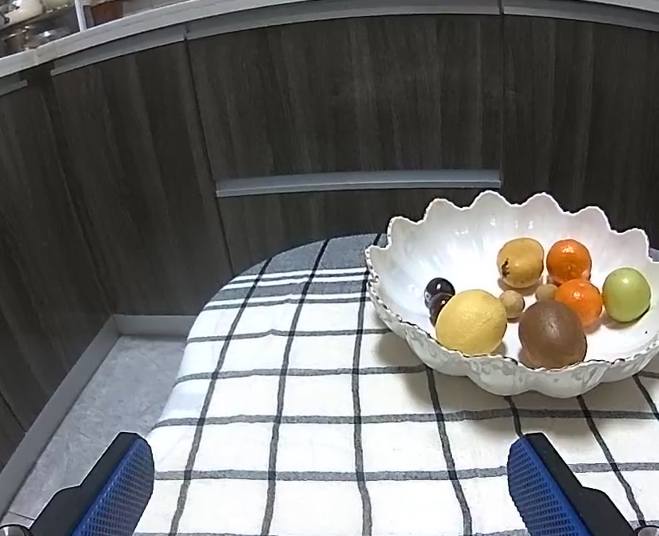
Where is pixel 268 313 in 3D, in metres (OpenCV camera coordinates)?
(-0.061, 0.045, 0.489)

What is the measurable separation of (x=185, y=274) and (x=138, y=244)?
0.452 ft

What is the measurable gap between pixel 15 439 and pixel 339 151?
35.49 inches

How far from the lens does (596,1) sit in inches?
27.29

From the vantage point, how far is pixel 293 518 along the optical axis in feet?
0.928

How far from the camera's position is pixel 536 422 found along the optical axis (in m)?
0.330

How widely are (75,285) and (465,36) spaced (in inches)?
40.16

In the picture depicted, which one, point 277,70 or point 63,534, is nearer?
point 63,534

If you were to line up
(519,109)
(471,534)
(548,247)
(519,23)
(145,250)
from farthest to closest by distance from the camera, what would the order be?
(145,250) → (519,109) → (519,23) → (548,247) → (471,534)

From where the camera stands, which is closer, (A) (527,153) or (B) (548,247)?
(B) (548,247)

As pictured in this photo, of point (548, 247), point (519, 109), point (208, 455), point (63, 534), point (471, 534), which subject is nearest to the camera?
point (63, 534)

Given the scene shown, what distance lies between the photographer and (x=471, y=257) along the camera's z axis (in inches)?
19.89

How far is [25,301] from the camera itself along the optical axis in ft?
2.993

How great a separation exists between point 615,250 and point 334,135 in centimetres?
61.3

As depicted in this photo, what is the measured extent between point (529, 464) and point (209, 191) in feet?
3.277

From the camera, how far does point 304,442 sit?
0.340 m

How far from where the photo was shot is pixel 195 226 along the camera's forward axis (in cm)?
107.3

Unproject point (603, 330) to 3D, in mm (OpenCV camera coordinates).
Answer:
(249, 53, 395)

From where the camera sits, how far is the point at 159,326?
1247 millimetres

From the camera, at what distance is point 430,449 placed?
0.324 m

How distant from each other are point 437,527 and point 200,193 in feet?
2.934

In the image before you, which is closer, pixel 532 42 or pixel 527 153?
pixel 532 42

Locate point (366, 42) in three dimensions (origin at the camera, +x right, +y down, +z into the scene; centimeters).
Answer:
(6.7, -41.1, 82.9)
